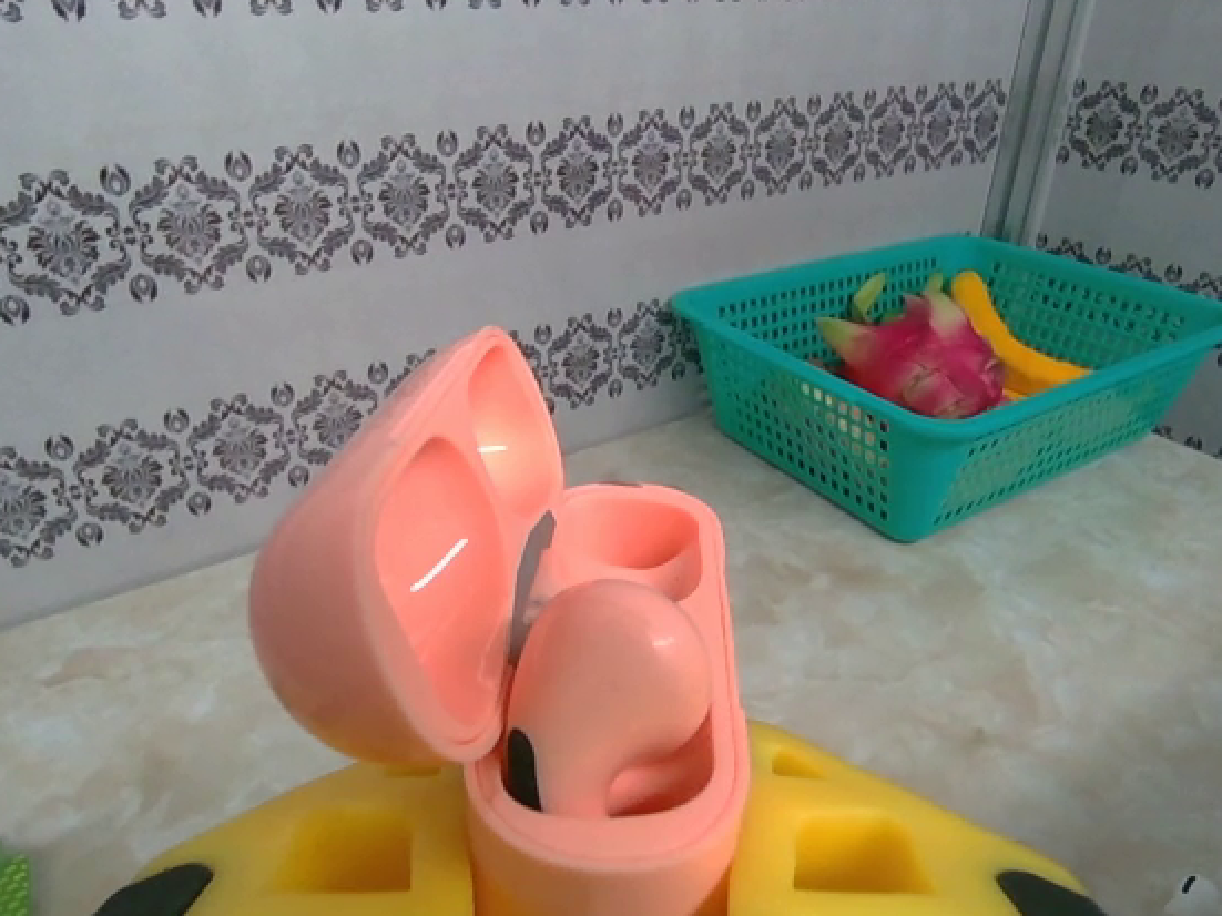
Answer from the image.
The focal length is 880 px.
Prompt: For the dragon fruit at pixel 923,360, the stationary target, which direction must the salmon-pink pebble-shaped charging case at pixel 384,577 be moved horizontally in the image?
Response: right

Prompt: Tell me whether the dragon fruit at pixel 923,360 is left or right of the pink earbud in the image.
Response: right

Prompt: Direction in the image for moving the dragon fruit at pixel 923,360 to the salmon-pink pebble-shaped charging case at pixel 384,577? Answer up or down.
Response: down

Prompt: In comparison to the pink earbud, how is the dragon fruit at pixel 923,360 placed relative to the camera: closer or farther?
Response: farther

